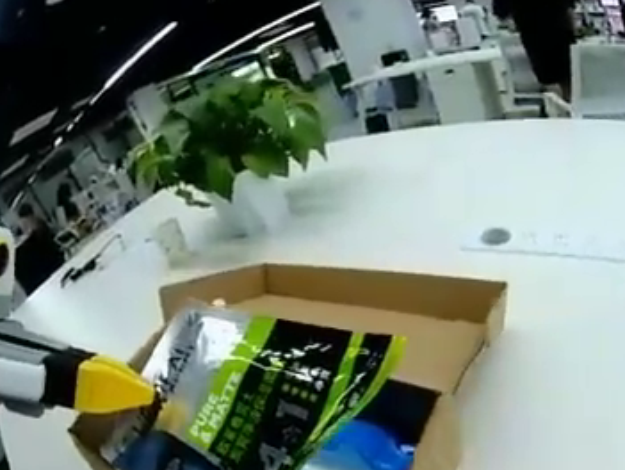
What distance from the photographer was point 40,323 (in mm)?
858

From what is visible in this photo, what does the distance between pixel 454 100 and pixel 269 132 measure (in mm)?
2682

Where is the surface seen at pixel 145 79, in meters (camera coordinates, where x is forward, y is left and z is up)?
(5.749, 2.801, 2.852)

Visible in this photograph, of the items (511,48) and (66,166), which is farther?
(66,166)

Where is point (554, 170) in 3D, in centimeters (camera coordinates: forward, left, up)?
(54.8, -41.3, 13.0)

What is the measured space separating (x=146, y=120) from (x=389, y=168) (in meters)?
6.21

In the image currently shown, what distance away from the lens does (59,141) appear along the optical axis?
5.19 metres

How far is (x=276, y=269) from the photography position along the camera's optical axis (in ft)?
1.50

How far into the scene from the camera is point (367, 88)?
4498 millimetres

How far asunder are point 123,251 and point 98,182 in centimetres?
558.3

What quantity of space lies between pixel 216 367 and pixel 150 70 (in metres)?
6.87

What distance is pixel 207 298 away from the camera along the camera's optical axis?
40.6 centimetres

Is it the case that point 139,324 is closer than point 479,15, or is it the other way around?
point 139,324

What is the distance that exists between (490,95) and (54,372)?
11.363 feet

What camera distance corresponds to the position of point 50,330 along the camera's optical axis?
0.77 m

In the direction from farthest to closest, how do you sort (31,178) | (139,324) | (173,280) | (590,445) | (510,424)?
(31,178) → (173,280) → (139,324) → (510,424) → (590,445)

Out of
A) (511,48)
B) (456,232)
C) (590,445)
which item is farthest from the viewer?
(511,48)

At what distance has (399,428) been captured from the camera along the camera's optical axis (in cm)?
20.8

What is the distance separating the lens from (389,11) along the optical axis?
4.76 m

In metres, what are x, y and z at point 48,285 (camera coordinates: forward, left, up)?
(1.212, 1.030, -0.156)

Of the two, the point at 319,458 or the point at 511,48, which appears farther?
the point at 511,48

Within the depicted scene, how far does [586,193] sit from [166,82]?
21.975ft

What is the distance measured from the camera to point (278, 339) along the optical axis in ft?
0.57
